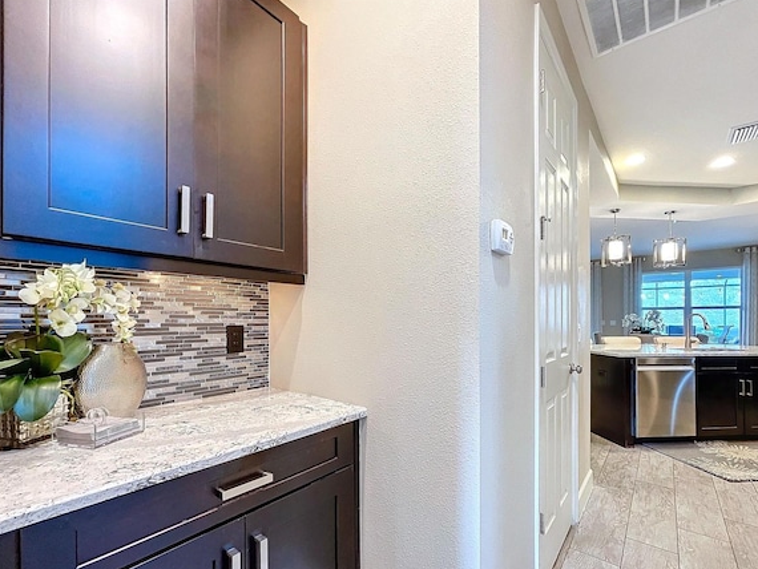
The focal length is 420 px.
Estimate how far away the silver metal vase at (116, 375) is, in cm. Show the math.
Endpoints: (112, 341), (112, 416)
Real size ≈ 21.3 cm
Size in pixels = 416 − 341 = 75 px
Distance = focal length × real size ÷ size in pixels = 420 × 21.3 ÷ 75 = 119.3 cm
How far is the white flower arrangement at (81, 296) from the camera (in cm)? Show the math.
Endpoints: (18, 293), (140, 305)
Real size ≈ 31.1 cm
Size in pixels = √((140 − 18)² + (305 − 293)²) = 123 px
Distance = focal length × real size ÷ size in pixels = 420 × 31.1 ÷ 123 = 106.2 cm
